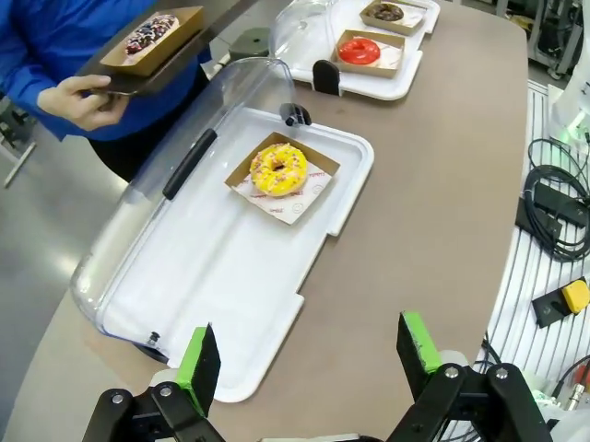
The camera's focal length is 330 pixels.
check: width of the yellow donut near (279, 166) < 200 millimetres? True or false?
true
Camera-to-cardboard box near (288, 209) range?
about 512 millimetres
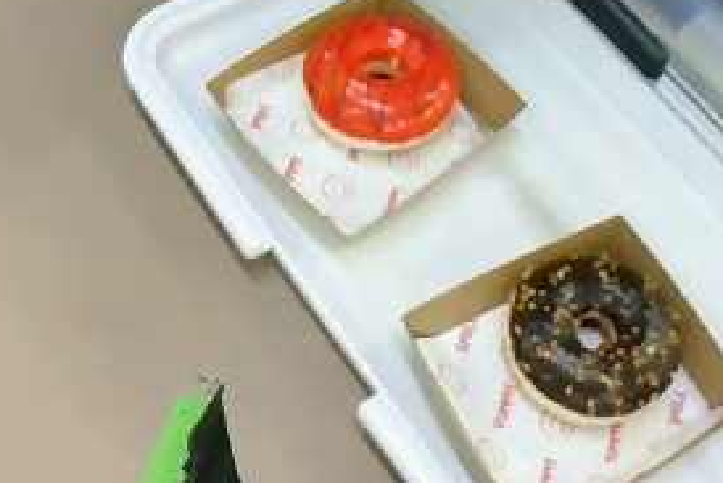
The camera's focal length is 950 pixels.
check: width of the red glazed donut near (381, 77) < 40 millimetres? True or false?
false
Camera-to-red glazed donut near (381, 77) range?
about 554 millimetres
